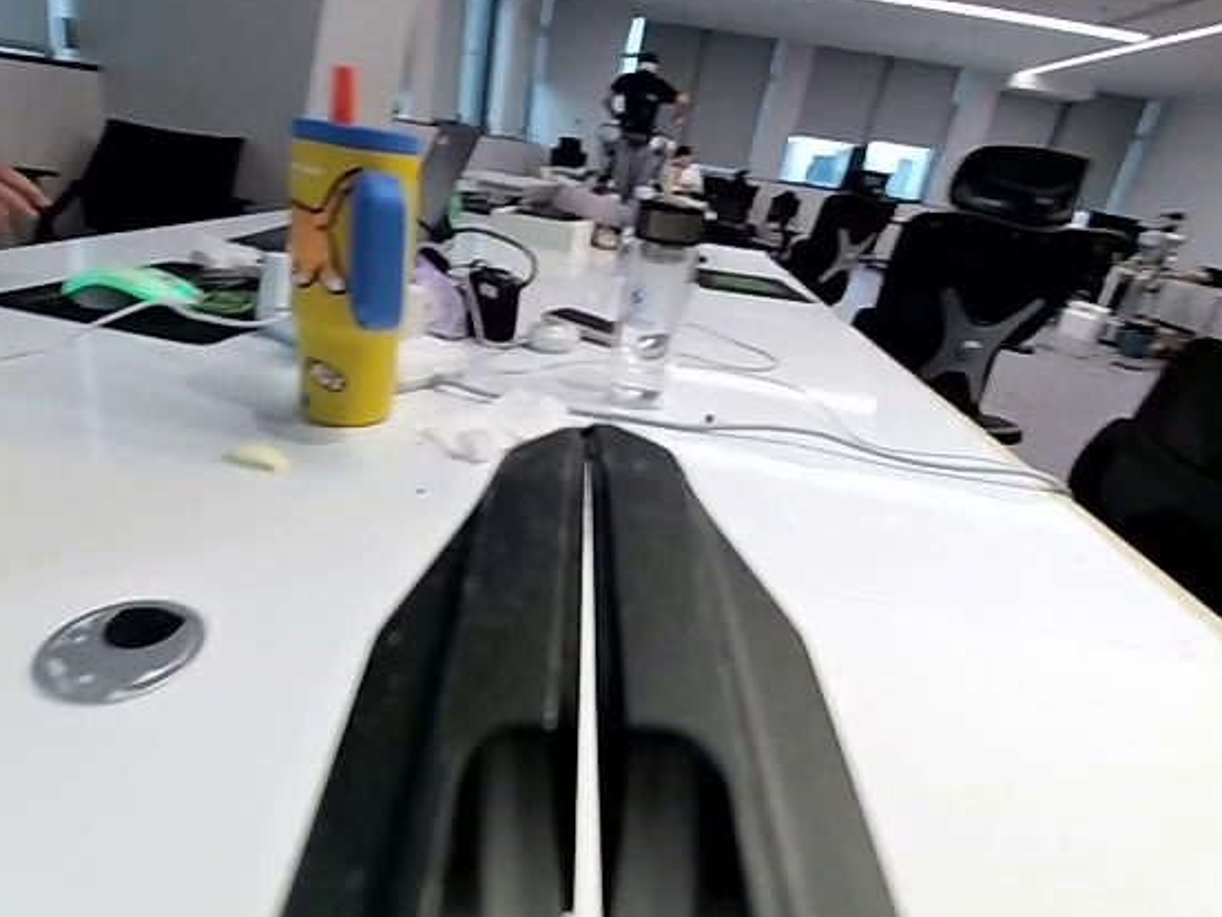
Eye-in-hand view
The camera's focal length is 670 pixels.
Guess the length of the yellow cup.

8.1 inches

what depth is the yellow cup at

17.0 inches

